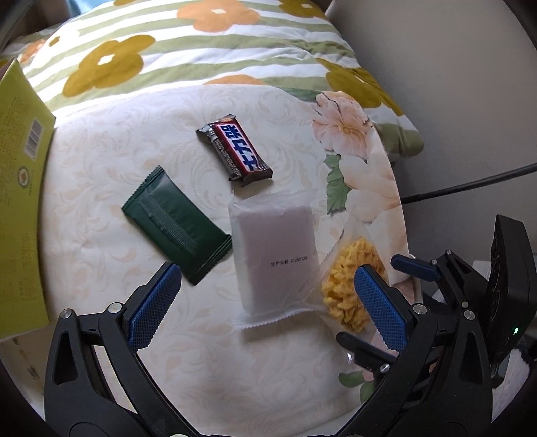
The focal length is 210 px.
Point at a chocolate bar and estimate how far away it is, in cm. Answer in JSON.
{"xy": [237, 150], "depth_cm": 17.0}
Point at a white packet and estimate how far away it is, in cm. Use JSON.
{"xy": [277, 242], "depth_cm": 14.6}
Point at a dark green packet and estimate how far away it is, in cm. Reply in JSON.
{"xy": [176, 224], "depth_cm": 15.6}
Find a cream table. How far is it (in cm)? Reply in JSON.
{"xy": [101, 161], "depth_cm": 15.1}
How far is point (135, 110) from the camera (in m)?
0.173
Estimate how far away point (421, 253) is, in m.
0.605
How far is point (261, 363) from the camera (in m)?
0.147
